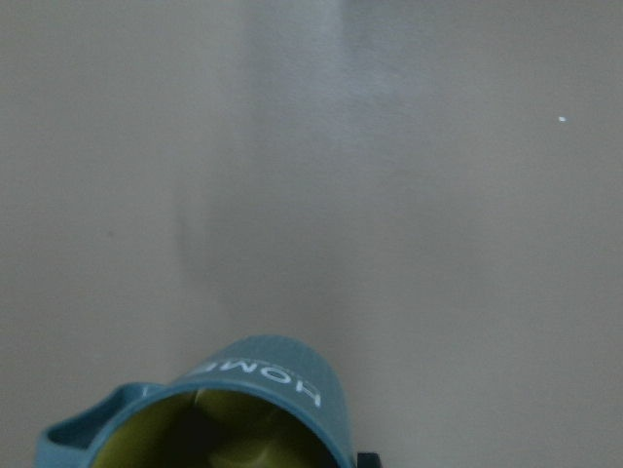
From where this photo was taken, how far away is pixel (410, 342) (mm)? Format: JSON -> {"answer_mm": 331}
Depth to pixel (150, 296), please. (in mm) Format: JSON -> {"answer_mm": 349}
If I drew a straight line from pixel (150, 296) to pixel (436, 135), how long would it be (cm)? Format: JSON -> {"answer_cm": 25.4}
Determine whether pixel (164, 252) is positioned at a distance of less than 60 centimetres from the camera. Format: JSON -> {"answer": true}
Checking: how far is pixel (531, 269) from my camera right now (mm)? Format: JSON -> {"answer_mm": 332}
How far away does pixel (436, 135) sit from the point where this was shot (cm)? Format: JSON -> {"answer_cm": 34.8}
